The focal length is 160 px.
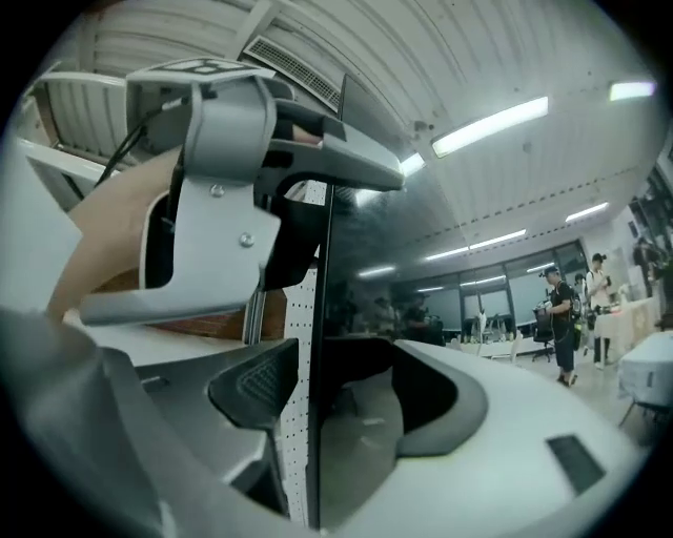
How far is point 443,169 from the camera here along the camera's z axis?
1.61 metres

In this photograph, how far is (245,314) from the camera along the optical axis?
2.758ft

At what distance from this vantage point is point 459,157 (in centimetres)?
139.7

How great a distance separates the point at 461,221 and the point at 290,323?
3.38 metres

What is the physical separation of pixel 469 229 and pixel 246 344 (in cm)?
386.6

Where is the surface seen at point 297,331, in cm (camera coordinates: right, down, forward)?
(-13.0, 19.9, 45.0)

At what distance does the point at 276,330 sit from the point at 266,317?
12.0 centimetres

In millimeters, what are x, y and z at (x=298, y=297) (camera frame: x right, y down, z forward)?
(-131, 100, 480)

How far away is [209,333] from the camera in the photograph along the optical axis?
72.7 centimetres

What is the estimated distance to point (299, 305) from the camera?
18.92 inches

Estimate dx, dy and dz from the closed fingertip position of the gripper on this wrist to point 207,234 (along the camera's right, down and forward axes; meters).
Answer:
(-0.041, -0.064, -0.059)

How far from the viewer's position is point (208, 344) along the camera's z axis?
601 millimetres

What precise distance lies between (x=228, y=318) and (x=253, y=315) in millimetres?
167

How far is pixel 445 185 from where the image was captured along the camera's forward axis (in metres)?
1.84

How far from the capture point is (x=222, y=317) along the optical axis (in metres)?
0.80

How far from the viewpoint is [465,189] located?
72.58 inches

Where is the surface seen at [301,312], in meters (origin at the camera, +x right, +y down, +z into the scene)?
(-0.121, 0.146, 0.476)

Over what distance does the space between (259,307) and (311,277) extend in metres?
0.58

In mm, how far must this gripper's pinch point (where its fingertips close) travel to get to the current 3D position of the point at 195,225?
102
